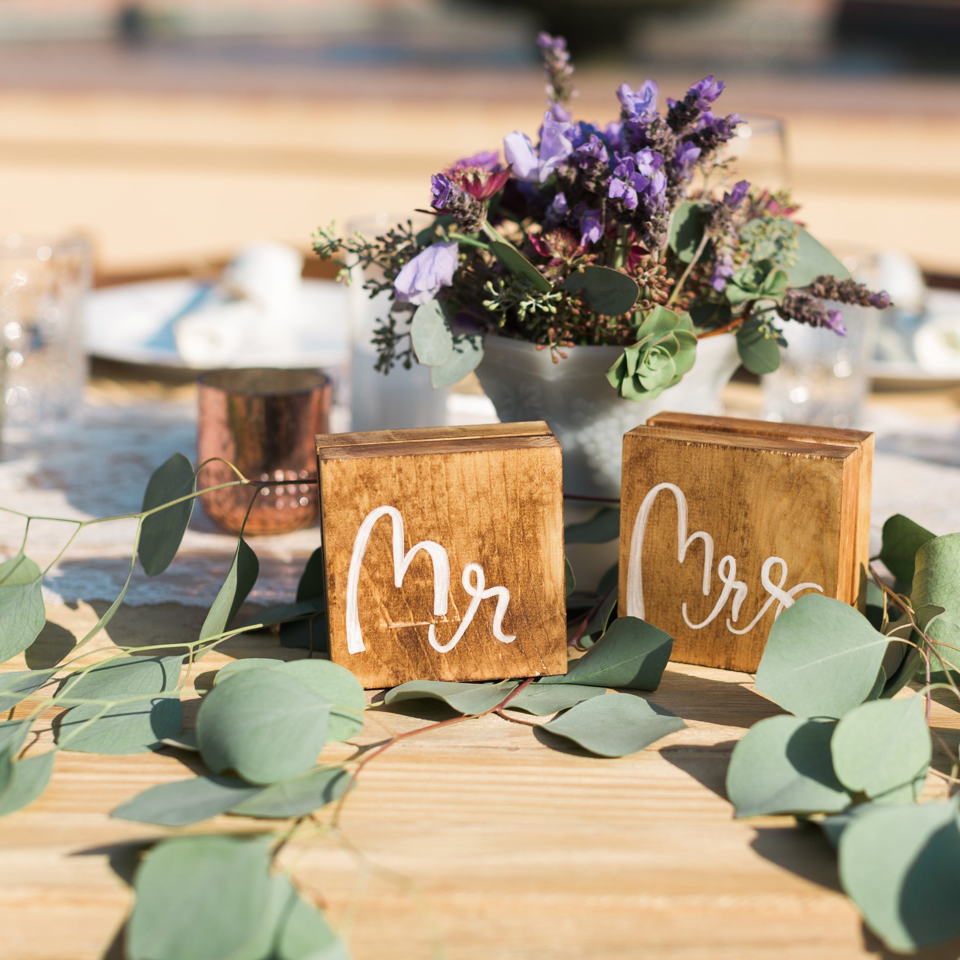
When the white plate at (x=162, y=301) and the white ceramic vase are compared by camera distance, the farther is the white plate.
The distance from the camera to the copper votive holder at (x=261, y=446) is 92.3 centimetres.
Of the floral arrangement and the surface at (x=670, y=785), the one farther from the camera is the floral arrangement.
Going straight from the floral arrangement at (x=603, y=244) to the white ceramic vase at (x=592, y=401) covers 7.7 centimetres.
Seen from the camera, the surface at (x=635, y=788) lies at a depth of 69.0 centimetres.
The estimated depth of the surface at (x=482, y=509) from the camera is 73.8 centimetres.
